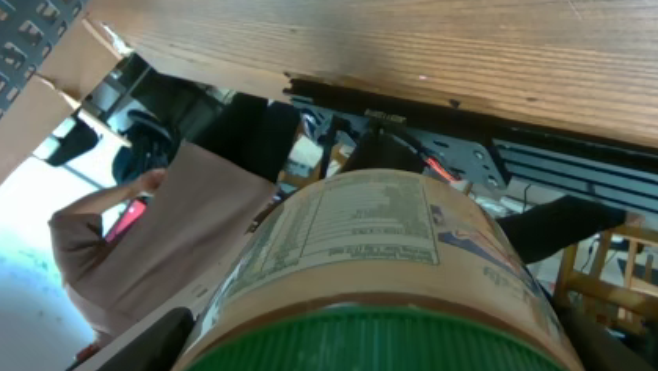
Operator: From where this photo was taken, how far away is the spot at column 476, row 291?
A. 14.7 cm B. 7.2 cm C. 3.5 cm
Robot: B
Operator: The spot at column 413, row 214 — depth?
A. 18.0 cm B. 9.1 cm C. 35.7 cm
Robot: B
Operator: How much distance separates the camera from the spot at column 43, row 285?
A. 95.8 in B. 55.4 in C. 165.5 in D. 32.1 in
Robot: C
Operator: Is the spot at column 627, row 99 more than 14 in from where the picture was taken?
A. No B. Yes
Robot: A
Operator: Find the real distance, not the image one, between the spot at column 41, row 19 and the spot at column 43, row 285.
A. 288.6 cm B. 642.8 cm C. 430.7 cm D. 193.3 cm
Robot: C
